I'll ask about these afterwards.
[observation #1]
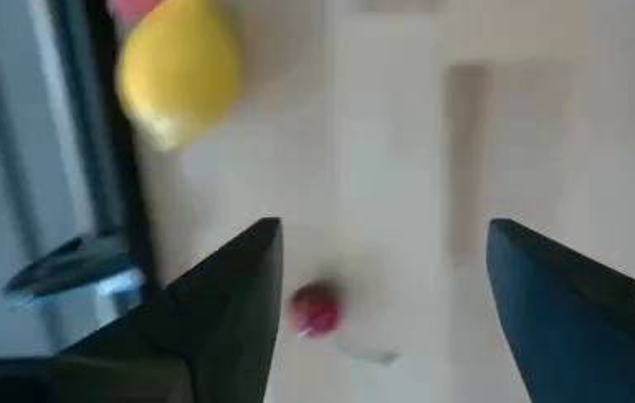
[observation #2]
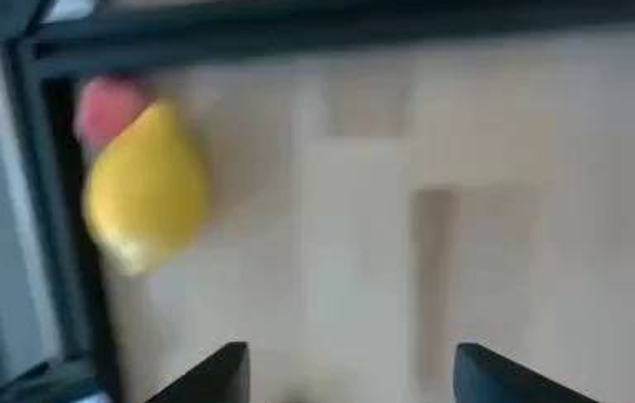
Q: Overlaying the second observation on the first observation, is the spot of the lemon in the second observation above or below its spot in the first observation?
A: below
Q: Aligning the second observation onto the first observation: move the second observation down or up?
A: up
